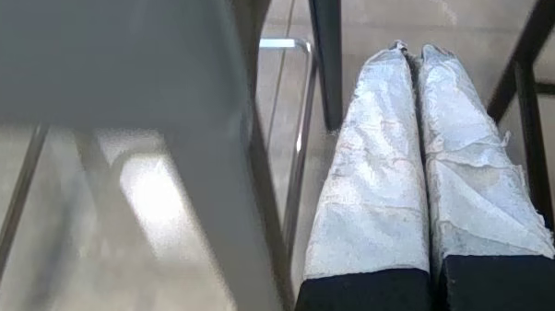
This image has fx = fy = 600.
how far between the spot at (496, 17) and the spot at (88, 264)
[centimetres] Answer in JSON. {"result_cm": 78.3}
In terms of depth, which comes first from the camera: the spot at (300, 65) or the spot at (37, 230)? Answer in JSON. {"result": "spot at (37, 230)"}
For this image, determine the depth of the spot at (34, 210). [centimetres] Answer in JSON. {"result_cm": 91.0}
